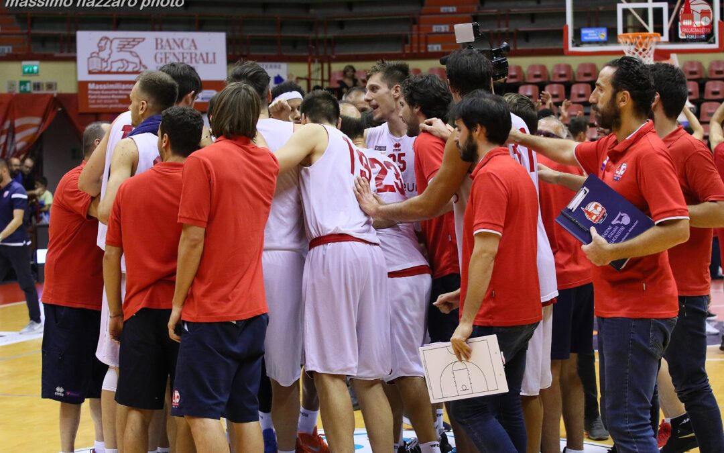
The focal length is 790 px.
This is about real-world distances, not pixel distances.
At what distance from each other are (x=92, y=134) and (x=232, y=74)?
1023mm

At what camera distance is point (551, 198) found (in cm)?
473

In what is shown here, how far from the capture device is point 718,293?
11.5 m

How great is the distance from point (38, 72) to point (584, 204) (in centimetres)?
1661

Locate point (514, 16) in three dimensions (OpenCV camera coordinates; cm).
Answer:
(382, -525, 1988)

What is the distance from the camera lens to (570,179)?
416 centimetres

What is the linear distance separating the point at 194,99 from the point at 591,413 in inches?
128

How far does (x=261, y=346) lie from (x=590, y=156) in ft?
5.84

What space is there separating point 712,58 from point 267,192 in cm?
1645

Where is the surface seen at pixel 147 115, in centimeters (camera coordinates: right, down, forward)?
(-111, -58, 413)

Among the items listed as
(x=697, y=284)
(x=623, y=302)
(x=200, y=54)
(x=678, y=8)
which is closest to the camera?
(x=623, y=302)

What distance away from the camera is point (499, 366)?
10.8 feet

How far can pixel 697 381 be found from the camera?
3799 millimetres

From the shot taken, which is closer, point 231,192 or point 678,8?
point 231,192

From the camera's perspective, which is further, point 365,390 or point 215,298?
point 365,390

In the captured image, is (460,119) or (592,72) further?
(592,72)

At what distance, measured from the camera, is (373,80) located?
4809 mm

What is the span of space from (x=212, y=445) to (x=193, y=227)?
94 centimetres

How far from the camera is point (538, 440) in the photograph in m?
3.92

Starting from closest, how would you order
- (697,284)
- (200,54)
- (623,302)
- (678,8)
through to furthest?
(623,302) → (697,284) → (678,8) → (200,54)

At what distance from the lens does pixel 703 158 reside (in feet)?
12.0

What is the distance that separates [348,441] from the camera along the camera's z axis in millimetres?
3842

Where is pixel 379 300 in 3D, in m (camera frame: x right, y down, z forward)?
(0.09, 0.38, 4.06)
